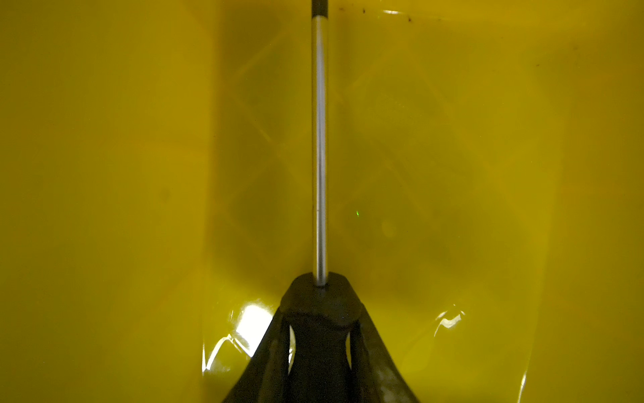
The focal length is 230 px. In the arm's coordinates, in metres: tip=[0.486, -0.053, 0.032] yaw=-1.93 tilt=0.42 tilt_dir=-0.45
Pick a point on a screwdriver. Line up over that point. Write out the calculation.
Screwdriver: at (319, 139)
Spot straight below the gripper: (319, 325)
Offset right in the image ≈ 0.000 m
Offset up in the image ≈ 0.069 m
Image right, in the arm's axes = (cos(yaw), sin(yaw)) = (cos(-1.93), sin(-1.93)) = (-0.352, -0.936)
Image up, in the arm's axes = (-sin(yaw), cos(yaw)) = (0.936, -0.352)
Move = offset right × image right + offset up × image up = 0.000 × (-0.352, -0.936) + 0.069 × (0.936, -0.352) = (0.065, -0.024) m
Goal = tip + move = (0.486, -0.053) + (0.065, -0.024) = (0.551, -0.077) m
Distance to move = √(0.065² + (-0.024)²) = 0.069 m
Lined up before the move (within 0.02 m)? 0.069 ≥ 0.02, so no
